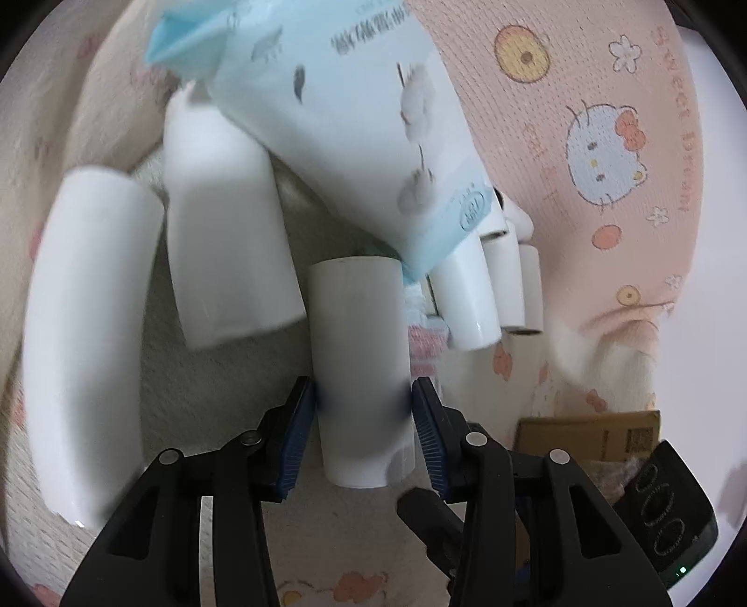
Measured across, the white cardboard tube comes to 41 millimeters.
